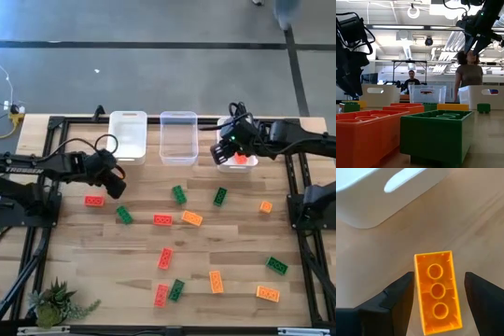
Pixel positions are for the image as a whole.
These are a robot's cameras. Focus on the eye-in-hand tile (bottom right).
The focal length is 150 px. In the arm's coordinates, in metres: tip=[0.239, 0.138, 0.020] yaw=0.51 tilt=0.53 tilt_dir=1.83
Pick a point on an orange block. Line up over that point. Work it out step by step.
Orange block: at (437, 291)
Where the gripper would land: (441, 279)
Offset right in the image ~ -0.003 m
Offset up in the image ~ -0.010 m
Image right, in the arm's axes = (cos(yaw), sin(yaw)) = (cos(0.51), sin(0.51)) = (0.873, 0.488)
Image up, in the arm's axes = (-sin(yaw), cos(yaw)) = (-0.488, 0.873)
Move = offset right * image right + offset up * image up = -0.003 * (0.873, 0.488) + (-0.010) * (-0.488, 0.873) = (0.002, -0.010) m
New position = tip + move = (0.239, 0.138) + (0.002, -0.010) = (0.241, 0.128) m
Length of the move = sqrt(0.002**2 + (-0.010)**2) = 0.010 m
Lined up already (within 0.02 m)? 0.010 < 0.02, so yes
